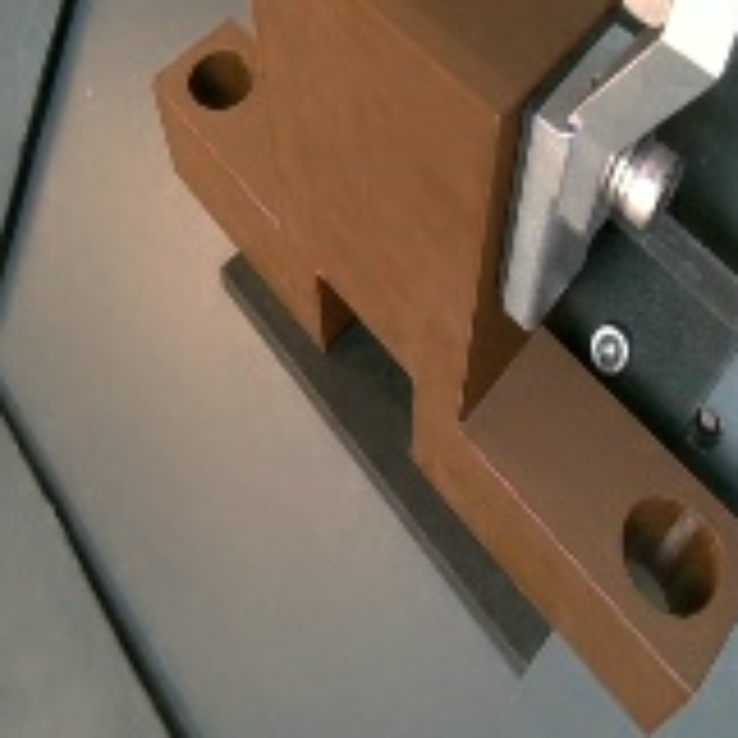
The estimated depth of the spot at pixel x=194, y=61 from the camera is 20.7 centimetres.
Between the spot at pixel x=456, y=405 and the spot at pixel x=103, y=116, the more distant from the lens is the spot at pixel x=103, y=116.
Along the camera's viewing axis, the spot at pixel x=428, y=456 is 17.7 centimetres out.
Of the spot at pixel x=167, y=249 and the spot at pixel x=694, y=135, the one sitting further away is the spot at pixel x=167, y=249.
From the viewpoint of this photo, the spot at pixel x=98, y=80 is 29.7 centimetres away.
